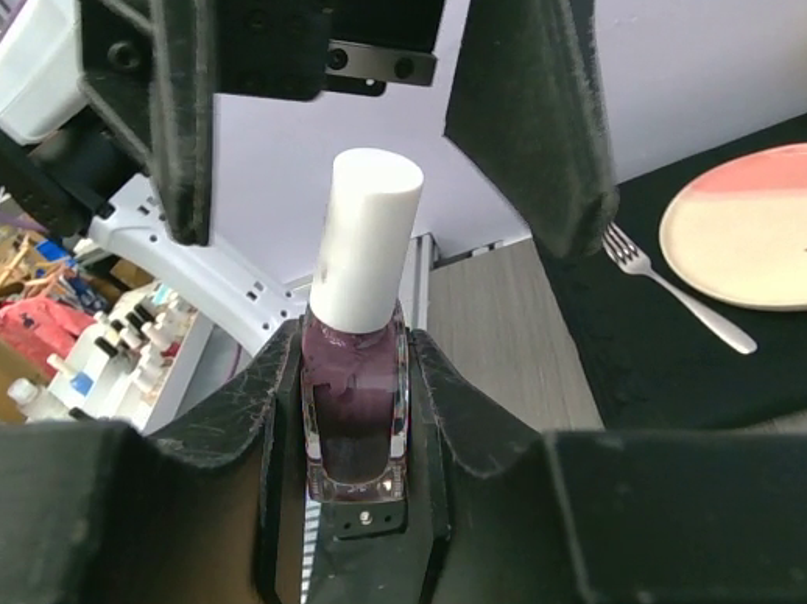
Jaw opening for the white cap? 1.4 cm
What's the 3D distance the small dark purple bottle at x=355, y=407 to the white cap at x=368, y=243? 3.1 cm
Guess the length of the white cap. 3.3 cm
In terms of distance to the camera, which is greater: the pink-and-white plate or the white cap? the pink-and-white plate
Find the distance between the small dark purple bottle and the camera. 11.2 cm
What's the camera depth reading for the fork? 54.3 cm
